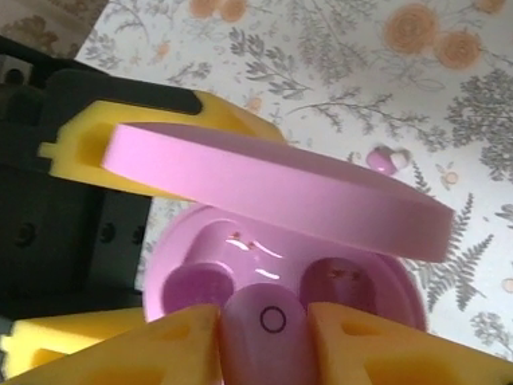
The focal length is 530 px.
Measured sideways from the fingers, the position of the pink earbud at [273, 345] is 0.1 centimetres right.
